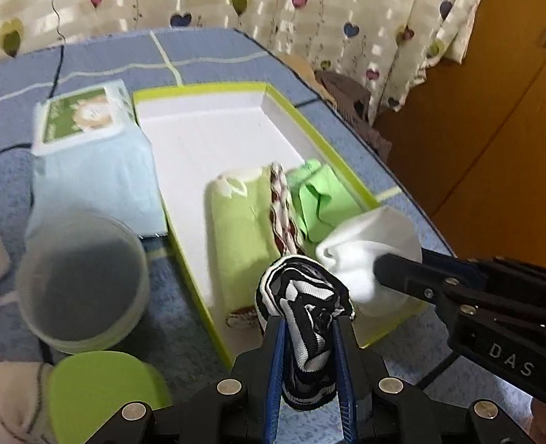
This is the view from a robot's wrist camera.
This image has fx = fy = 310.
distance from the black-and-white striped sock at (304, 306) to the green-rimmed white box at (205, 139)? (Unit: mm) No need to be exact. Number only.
217
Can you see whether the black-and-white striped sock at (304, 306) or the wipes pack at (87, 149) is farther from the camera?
wipes pack
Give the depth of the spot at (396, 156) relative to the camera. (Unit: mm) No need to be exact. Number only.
1047
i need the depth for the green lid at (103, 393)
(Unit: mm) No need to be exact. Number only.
94
